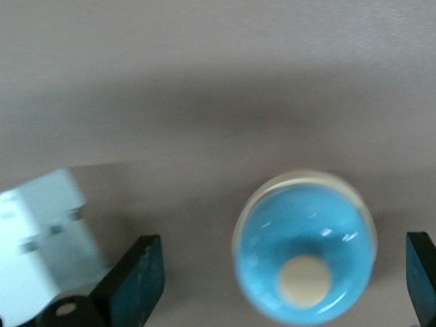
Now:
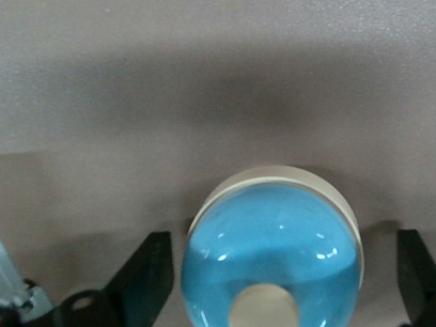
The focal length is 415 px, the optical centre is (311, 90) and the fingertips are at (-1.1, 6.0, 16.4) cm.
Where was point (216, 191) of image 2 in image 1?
[259, 192]
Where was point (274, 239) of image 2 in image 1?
[308, 225]
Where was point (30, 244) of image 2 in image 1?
[115, 234]
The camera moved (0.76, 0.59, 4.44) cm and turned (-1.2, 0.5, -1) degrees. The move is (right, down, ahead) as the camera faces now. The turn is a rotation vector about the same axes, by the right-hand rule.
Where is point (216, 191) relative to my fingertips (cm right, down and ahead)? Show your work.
In image 1: (259, 192)
Lens distortion: small
With the camera's turn undone = (259, 192) rotated by (1.2, -0.5, 1) degrees = (254, 182)
Shift in x = 254 - 216 = 38 px
Pixels from centre = 254 - 311 = -57 px
Depth = (focal length · move right - pixels from centre · move ahead) / shift = (415 · 0.76 - (-57) · 4.44) / 38 = (315.4 - (-253.08)) / 38 = 568.48 / 38 = 15.0 cm
Right of the camera = (x - centre x) · depth / focal length = (216 - 311) · 15.0 / 415 = -3.4 cm
Down from the camera = (y - centre y) · depth / focal length = (191 - 90) · 15.0 / 415 = 3.7 cm
Offset = (right, down, depth) - fingertips = (-3.4, 3.7, 15.0) - (-1.1, 6.0, 16.4) = (-2.3, -2.3, -1.4) cm
If I closed now, would that point be between the fingertips? no
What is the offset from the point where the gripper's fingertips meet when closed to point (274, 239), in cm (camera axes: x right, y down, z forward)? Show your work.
In image 1: (308, 225)
Lens distortion: small
With the camera's turn undone = (308, 225) rotated by (1.2, -0.5, 1) degrees = (302, 215)
Shift in x = 302 - 274 = 28 px
Pixels from centre = 302 - 311 = -9 px
Depth = (focal length · move right - pixels from centre · move ahead) / shift = (415 · 0.76 - (-9) · 4.44) / 28 = (315.4 - (-39.96)) / 28 = 355.36 / 28 = 12.7 cm
Right of the camera = (x - centre x) · depth / focal length = (274 - 311) · 12.7 / 415 = -1.1 cm
Down from the camera = (y - centre y) · depth / focal length = (239 - 90) · 12.7 / 415 = 4.6 cm
Offset = (right, down, depth) - fingertips = (-1.1, 4.6, 12.7) - (-1.1, 6.0, 16.4) = (0.0, -1.4, -3.7) cm
If I closed now, would that point be between the fingertips? no
